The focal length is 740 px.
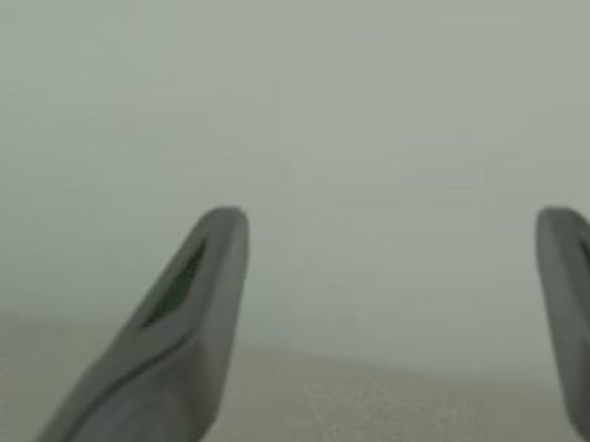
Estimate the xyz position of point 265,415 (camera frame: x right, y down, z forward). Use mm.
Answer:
(-16, 107, 411)

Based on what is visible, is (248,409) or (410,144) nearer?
(248,409)

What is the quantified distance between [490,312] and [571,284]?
52.4 cm

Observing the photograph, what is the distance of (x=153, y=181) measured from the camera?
64.3 cm

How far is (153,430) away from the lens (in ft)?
0.251

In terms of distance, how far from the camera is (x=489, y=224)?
1.857ft

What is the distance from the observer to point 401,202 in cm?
58.2

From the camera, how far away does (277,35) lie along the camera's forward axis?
56.8 cm

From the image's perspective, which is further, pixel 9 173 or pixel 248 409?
pixel 9 173

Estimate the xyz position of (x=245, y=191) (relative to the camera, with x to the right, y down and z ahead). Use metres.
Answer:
(-0.041, -0.026, 0.619)

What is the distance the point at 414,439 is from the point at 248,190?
0.289 m

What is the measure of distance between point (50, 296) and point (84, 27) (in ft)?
0.846

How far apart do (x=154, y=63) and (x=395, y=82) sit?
0.655ft

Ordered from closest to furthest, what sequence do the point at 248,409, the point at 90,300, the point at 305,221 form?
the point at 248,409 < the point at 305,221 < the point at 90,300

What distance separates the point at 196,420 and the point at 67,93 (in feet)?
1.958

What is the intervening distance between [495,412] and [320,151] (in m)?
0.260

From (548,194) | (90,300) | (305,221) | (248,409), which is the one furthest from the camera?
(90,300)

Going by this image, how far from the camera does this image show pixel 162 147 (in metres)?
0.630

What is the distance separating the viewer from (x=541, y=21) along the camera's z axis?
1.651ft

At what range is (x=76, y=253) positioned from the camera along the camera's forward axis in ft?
2.269

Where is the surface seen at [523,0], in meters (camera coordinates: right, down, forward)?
(0.164, -0.160, 0.503)

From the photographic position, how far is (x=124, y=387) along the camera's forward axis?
0.258 ft

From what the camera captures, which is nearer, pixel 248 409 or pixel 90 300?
pixel 248 409
